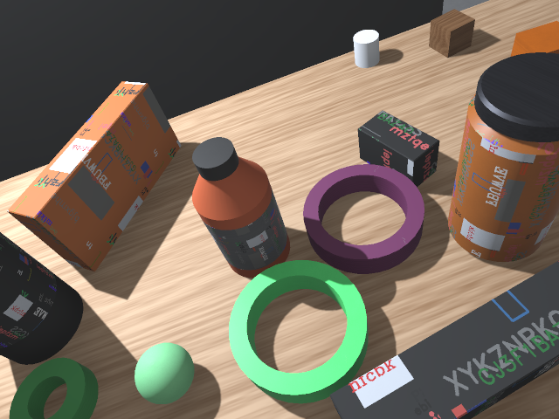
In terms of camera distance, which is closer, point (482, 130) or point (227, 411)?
point (482, 130)

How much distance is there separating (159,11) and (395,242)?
1.925ft

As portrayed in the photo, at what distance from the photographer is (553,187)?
254 millimetres

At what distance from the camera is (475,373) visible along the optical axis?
250 mm

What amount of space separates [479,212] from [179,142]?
33.9 cm

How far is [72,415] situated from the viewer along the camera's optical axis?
0.31 meters

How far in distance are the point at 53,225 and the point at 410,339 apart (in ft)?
1.00

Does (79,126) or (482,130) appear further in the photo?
(79,126)

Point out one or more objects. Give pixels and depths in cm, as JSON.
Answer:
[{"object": "box", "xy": [100, 177], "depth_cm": 39.5}, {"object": "cylinder", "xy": [366, 48], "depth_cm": 49.6}]

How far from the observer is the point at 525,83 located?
241 mm

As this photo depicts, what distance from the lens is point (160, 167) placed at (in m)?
0.47

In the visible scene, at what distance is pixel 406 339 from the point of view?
0.31 m

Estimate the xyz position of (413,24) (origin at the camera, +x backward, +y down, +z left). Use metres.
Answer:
(-0.855, -0.381, -0.275)

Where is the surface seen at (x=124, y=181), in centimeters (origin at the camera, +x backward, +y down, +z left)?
(-42.4, -2.9, 15.8)

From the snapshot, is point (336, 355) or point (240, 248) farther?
point (240, 248)

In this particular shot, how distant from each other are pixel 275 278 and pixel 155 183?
0.21 meters

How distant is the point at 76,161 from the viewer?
1.228 ft

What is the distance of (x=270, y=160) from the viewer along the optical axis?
45.4 centimetres
